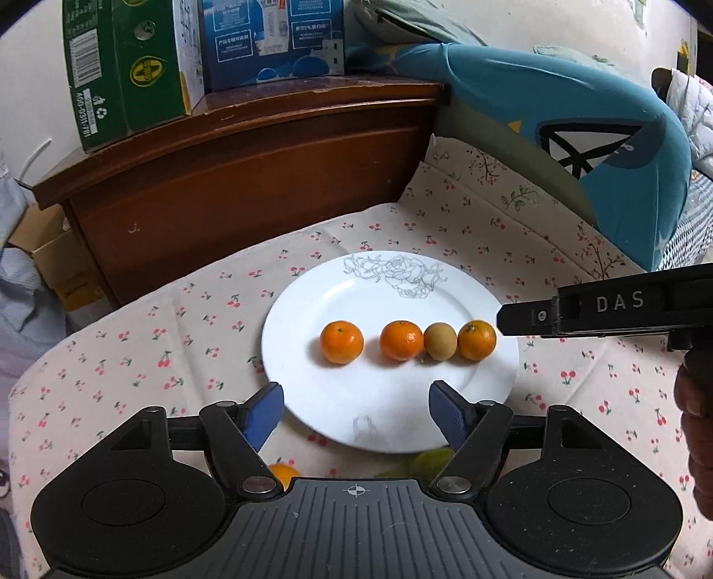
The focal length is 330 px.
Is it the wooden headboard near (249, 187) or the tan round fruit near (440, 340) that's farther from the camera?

the wooden headboard

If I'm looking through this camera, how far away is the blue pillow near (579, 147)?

0.230 metres

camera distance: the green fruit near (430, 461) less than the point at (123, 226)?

yes

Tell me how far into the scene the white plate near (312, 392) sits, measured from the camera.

0.223 metres

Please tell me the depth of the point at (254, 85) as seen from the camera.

0.438 metres

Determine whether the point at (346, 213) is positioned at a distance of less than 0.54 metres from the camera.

yes

